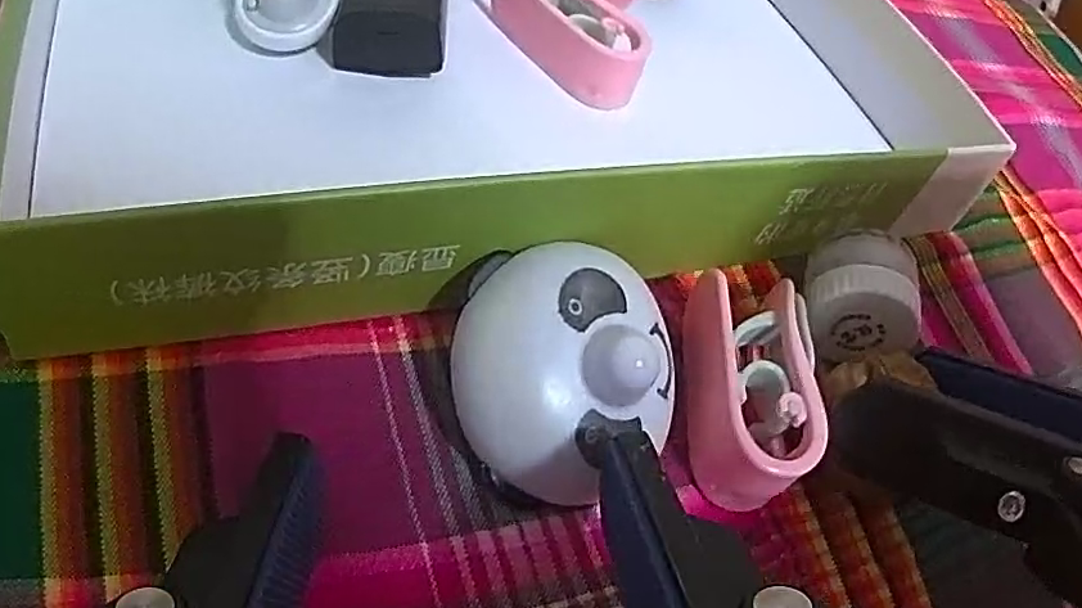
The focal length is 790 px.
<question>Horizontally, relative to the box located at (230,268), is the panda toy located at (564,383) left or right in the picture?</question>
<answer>right</answer>
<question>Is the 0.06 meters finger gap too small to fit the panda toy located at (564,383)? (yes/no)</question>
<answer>no</answer>
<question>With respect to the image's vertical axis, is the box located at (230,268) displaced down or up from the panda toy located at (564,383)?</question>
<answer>up</answer>
